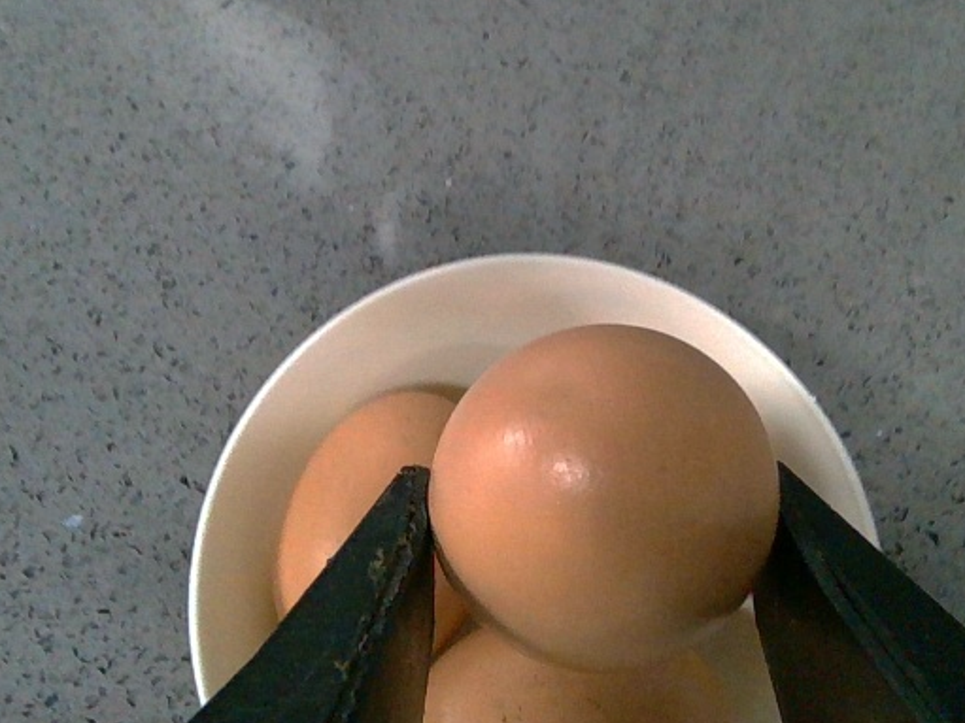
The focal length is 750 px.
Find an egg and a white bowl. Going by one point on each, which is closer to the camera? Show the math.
Egg: pixel (607, 486), depth ≈ 7.9 cm
White bowl: pixel (439, 325), depth ≈ 15.9 cm
Depths: 7.9 < 15.9
Closer: egg
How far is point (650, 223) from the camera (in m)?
0.223
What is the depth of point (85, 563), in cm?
17.2
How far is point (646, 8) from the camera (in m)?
0.272
